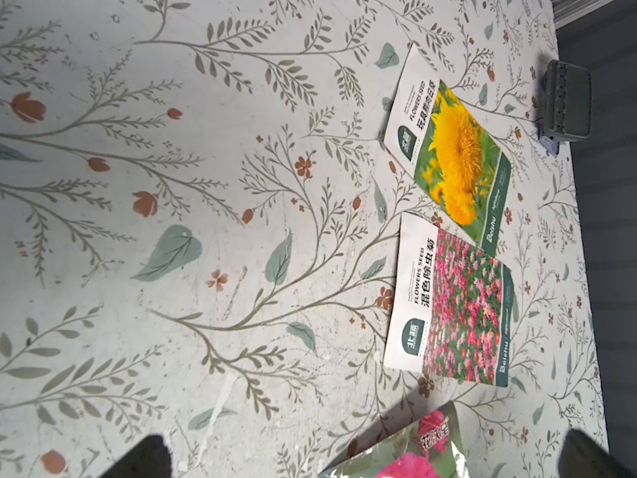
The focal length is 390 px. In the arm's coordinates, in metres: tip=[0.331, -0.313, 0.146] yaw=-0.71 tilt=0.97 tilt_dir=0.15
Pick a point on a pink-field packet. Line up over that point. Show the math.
Pink-field packet: at (459, 307)
Spot straight below the gripper: (173, 389)
Offset right in the picture ≈ 0.233 m
Offset up in the picture ≈ 0.041 m
Picture right, in the arm's axes = (cos(yaw), sin(yaw)) = (cos(-0.71), sin(-0.71)) = (0.758, -0.652)
Picture up, in the arm's axes = (-sin(yaw), cos(yaw)) = (0.652, 0.758)
Move = offset right · picture right + offset up · picture up = 0.233 · (0.758, -0.652) + 0.041 · (0.652, 0.758) = (0.203, -0.121) m
Target = tip + move = (0.331, -0.313) + (0.203, -0.121) = (0.534, -0.434) m
Length of the move = √(0.203² + (-0.121)²) = 0.236 m
Lined up to begin with (within 0.02 m)? 0.236 ≥ 0.02, so no
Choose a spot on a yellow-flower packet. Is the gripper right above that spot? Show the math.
Yellow-flower packet: at (455, 155)
Spot straight below the gripper: (173, 389)
Offset right in the picture ≈ 0.232 m
Offset up in the picture ≈ 0.172 m
Picture right, in the arm's axes = (cos(yaw), sin(yaw)) = (cos(-0.71), sin(-0.71)) = (0.758, -0.652)
Picture up, in the arm's axes = (-sin(yaw), cos(yaw)) = (0.652, 0.758)
Move = offset right · picture right + offset up · picture up = 0.232 · (0.758, -0.652) + 0.172 · (0.652, 0.758) = (0.288, -0.021) m
Target = tip + move = (0.331, -0.313) + (0.288, -0.021) = (0.619, -0.334) m
Length of the move = √(0.288² + (-0.021)²) = 0.289 m
Lined up (within 0.02 m)? 0.289 ≥ 0.02, so no
